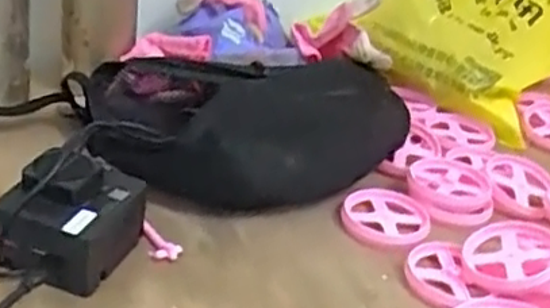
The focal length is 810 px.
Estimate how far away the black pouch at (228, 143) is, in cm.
65.1
